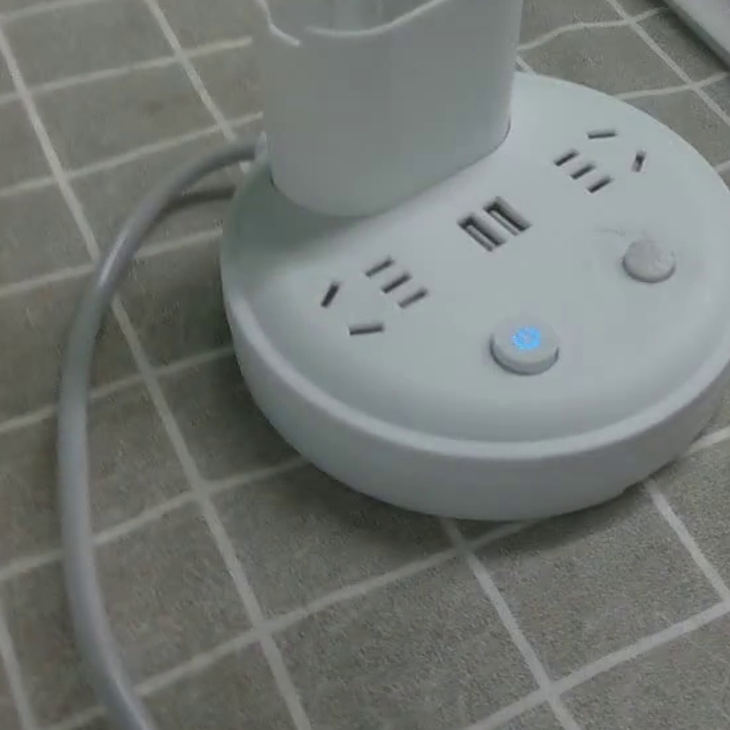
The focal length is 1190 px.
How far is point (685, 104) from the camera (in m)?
0.378
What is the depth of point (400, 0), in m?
0.298
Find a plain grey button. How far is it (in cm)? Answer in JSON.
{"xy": [652, 264], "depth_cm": 29.2}
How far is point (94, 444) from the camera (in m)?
0.285
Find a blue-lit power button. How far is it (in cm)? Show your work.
Location: (522, 341)
Edges: (490, 346), (558, 346)
Span in the image = 558 − 490 = 68 px
Actual span ≈ 1.5 cm
Depth = focal length × actual span ÷ span in the image = 1190 × 1.5 ÷ 68 = 26.2 cm
